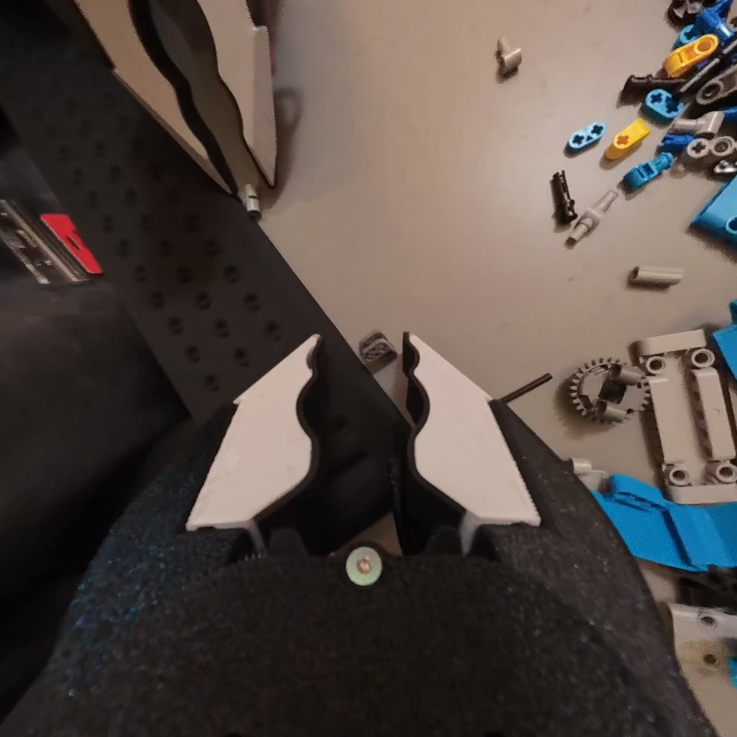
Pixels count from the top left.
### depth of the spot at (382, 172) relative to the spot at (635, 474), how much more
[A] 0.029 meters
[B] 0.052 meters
A

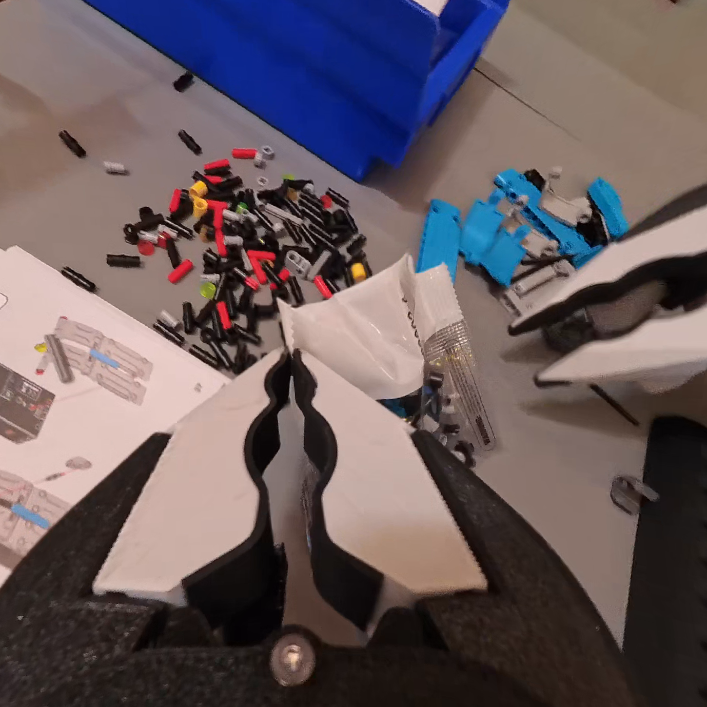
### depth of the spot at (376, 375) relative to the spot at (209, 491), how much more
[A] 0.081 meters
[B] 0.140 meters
A

